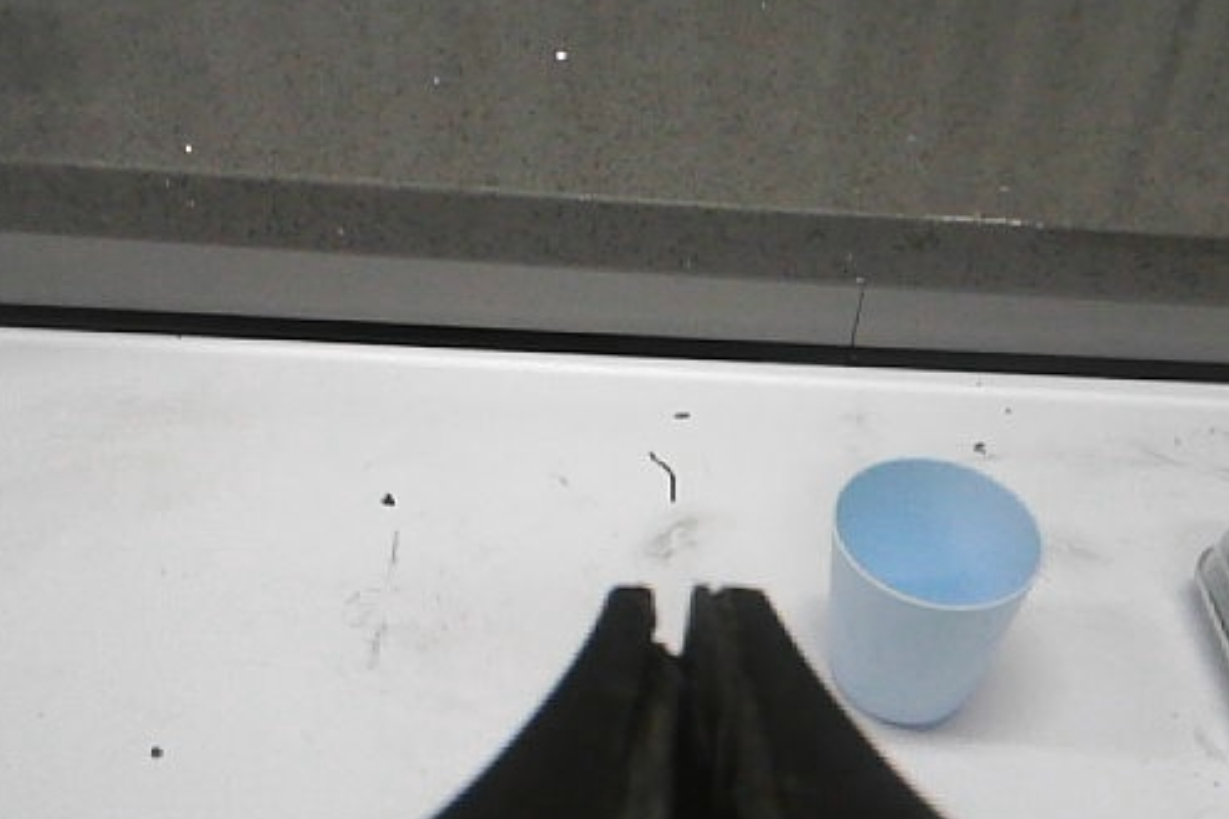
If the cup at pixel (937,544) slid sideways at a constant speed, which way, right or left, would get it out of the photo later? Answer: left
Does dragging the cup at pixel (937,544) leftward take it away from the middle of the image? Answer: no
